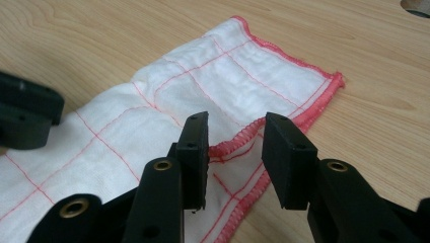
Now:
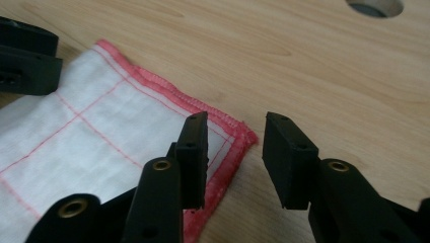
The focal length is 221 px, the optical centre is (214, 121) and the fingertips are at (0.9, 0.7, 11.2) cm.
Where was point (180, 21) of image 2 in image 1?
[267, 13]
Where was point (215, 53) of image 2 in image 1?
[296, 34]
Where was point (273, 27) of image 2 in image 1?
[340, 21]
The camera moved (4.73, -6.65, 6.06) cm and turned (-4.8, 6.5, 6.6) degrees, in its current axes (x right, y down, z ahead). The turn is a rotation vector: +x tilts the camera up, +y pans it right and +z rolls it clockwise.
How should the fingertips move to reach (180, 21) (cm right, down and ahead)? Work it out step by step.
In image 1: (267, 13)
Lens distortion: small
With the camera's turn undone = (267, 13) rotated by (4.8, -6.5, -6.6) degrees = (229, -13)
Shift in x = 229 - 180 = 49 px
Pixels from centre = 229 - 214 = 15 px
Depth = (focal length * move right - pixels from centre * move ahead) / shift = (221 * 4.73 - 15 * 6.06) / 49 = (1045.33 - 90.9) / 49 = 954.43 / 49 = 19.5 cm
Right of the camera = (x - centre x) * depth / focal length = (180 - 214) * 19.5 / 221 = -3.0 cm
Down from the camera = (y - centre y) * depth / focal length = (21 - 121) * 19.5 / 221 = -8.8 cm
From the fingertips = (right, down, depth) - fingertips = (-3.0, -8.8, 19.5) - (0.9, 0.7, 11.2) = (-3.9, -9.5, 8.3) cm
Between the fingers? no
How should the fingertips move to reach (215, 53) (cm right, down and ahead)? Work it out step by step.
In image 1: (296, 34)
Lens distortion: small
With the camera's turn undone = (296, 34) rotated by (4.8, -6.5, -6.6) degrees = (260, 8)
Shift in x = 260 - 215 = 45 px
Pixels from centre = 260 - 214 = 46 px
Depth = (focal length * move right - pixels from centre * move ahead) / shift = (221 * 4.73 - 46 * 6.06) / 45 = (1045.33 - 278.76) / 45 = 766.57 / 45 = 17.0 cm
Right of the camera = (x - centre x) * depth / focal length = (215 - 214) * 17.0 / 221 = 0.1 cm
Down from the camera = (y - centre y) * depth / focal length = (53 - 121) * 17.0 / 221 = -5.2 cm
From the fingertips = (right, down, depth) - fingertips = (0.1, -5.2, 17.0) - (0.9, 0.7, 11.2) = (-0.8, -5.9, 5.8) cm
Between the fingers? no
